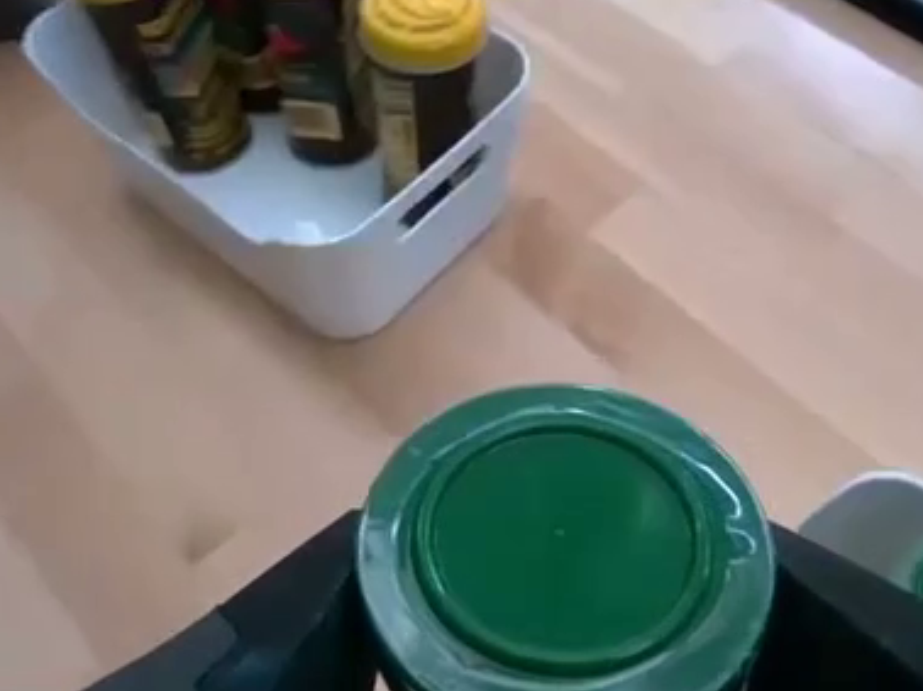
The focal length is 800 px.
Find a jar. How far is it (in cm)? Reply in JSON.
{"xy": [147, 15], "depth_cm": 33.1}
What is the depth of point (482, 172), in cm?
34.3
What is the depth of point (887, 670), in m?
0.064
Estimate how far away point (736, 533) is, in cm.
8.5
